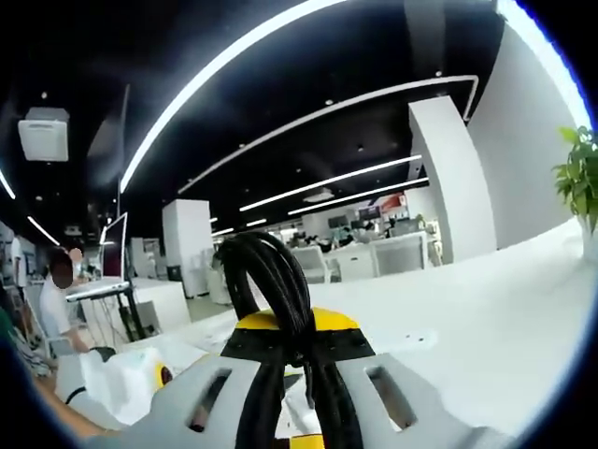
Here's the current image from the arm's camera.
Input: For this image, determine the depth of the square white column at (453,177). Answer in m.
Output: The estimated depth of the square white column at (453,177) from the camera is 1.813 m.
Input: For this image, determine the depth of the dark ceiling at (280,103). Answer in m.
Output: The estimated depth of the dark ceiling at (280,103) from the camera is 2.232 m.
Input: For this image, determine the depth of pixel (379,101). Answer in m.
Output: The estimated depth of pixel (379,101) from the camera is 2.263 m.
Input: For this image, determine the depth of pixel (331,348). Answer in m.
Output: The estimated depth of pixel (331,348) from the camera is 0.070 m.
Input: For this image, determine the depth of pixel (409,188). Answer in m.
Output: The estimated depth of pixel (409,188) from the camera is 4.149 m.
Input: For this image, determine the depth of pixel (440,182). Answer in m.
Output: The estimated depth of pixel (440,182) from the camera is 1.910 m.
